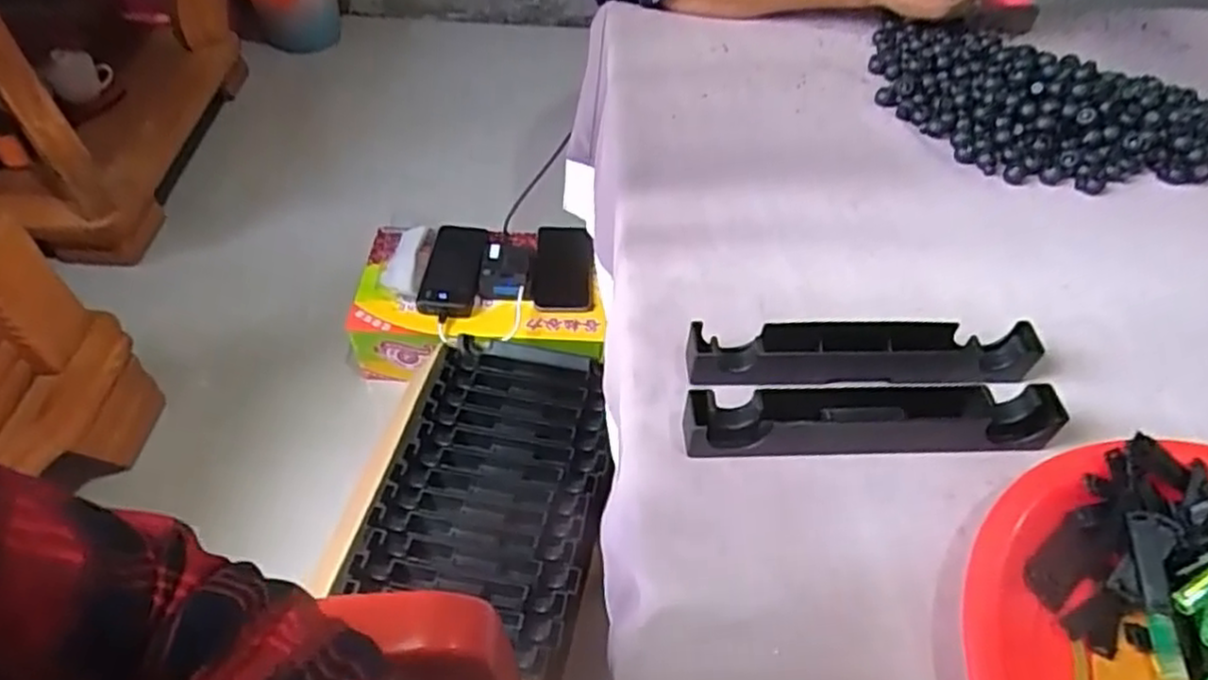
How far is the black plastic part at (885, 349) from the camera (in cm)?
42.1
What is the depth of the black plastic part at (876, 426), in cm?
39.5
